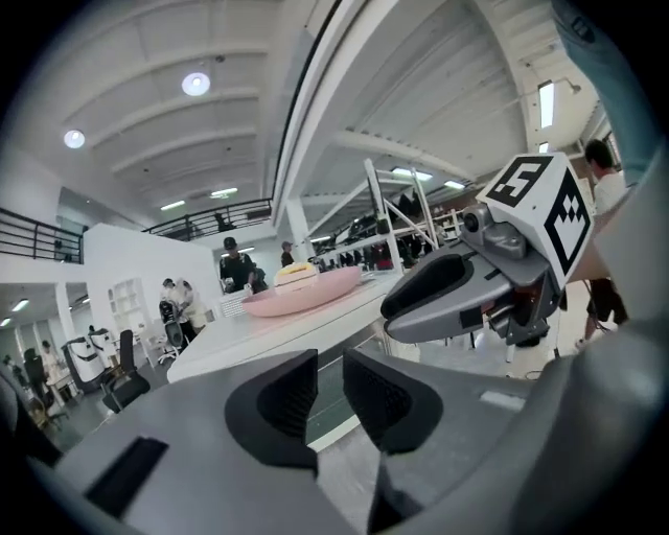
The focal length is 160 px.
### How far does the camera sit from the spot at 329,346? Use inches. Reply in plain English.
8.1 inches, roughly.

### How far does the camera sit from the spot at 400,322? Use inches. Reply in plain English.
4.3 inches, roughly.

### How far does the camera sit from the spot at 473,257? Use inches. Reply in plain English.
4.4 inches, roughly.

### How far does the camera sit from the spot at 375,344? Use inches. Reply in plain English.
12.0 inches, roughly.

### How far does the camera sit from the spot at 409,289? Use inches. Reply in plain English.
5.8 inches, roughly.

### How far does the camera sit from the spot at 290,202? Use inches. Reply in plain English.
112.3 inches, roughly.

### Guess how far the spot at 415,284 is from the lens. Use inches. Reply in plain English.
The depth is 5.8 inches.

